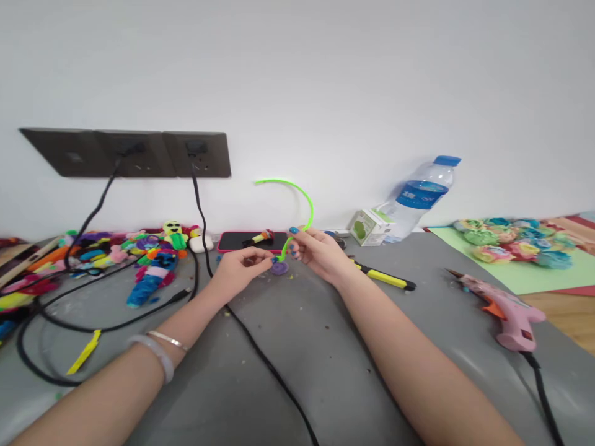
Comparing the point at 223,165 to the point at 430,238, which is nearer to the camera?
the point at 223,165

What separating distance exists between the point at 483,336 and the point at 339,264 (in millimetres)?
244

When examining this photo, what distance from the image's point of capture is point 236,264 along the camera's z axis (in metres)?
0.273

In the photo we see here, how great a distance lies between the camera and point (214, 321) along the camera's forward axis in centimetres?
25.7

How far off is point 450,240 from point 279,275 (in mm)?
423

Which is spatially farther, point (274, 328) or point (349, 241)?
point (349, 241)

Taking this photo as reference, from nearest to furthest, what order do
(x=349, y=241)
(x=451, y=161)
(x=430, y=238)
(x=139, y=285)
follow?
1. (x=139, y=285)
2. (x=451, y=161)
3. (x=349, y=241)
4. (x=430, y=238)

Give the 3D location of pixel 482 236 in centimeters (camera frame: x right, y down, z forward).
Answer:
(39.5, 4.1, 48.5)

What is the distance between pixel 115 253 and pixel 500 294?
2.077 ft

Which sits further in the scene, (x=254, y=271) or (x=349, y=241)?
(x=349, y=241)

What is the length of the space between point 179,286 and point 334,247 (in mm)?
261

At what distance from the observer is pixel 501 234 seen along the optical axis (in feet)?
1.641

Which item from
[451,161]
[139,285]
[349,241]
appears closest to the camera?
[139,285]

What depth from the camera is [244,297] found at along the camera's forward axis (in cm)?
29.5

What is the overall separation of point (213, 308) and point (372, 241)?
0.335 metres

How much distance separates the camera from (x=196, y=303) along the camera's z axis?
22.9 cm

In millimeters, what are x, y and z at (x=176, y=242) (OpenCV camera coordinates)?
(-224, 48, 327)

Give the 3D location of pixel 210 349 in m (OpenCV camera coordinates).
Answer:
(-0.111, 0.214, 0.230)

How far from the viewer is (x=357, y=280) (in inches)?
10.32

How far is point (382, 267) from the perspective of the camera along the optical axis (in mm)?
380

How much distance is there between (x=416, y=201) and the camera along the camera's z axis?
0.377 m

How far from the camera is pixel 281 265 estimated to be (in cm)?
35.1

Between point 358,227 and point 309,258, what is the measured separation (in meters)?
0.184
